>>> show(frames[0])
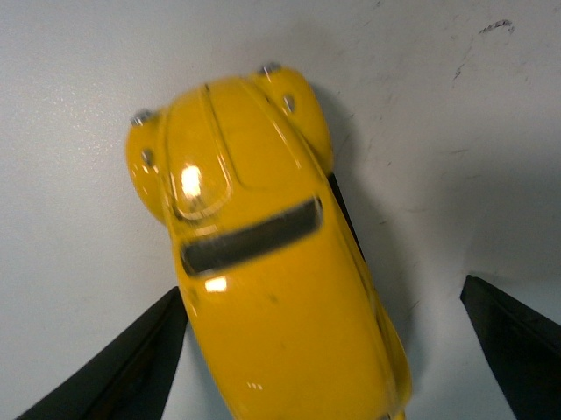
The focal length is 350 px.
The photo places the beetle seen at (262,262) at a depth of 75 mm.
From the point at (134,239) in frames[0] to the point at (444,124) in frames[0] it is 99 mm.
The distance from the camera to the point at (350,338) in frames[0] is 76 mm.
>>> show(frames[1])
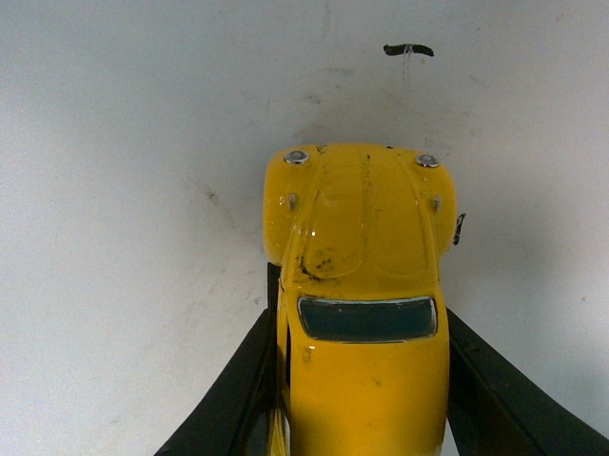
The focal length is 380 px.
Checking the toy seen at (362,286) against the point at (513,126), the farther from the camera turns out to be the point at (513,126).
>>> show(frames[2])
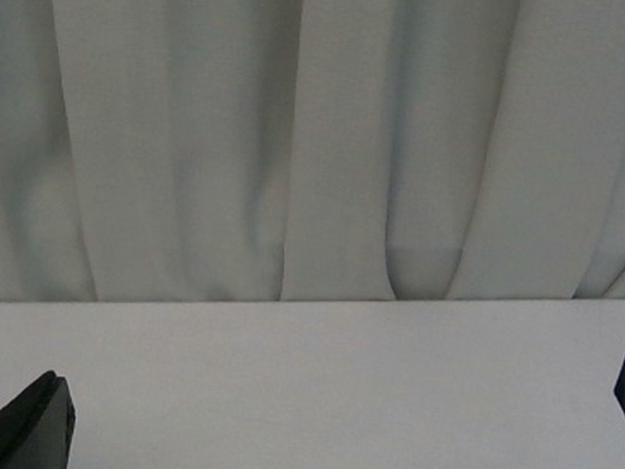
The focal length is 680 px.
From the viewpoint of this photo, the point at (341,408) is 459 mm away.
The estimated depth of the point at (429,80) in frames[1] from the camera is 108 mm.
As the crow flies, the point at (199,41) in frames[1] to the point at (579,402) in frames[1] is 160 mm.
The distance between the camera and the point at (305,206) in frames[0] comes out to 75 mm.
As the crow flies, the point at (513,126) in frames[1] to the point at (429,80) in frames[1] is 29 mm.
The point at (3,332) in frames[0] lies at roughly 110 mm from the camera.
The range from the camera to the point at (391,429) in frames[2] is 447 mm.
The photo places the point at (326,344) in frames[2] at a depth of 510 mm.
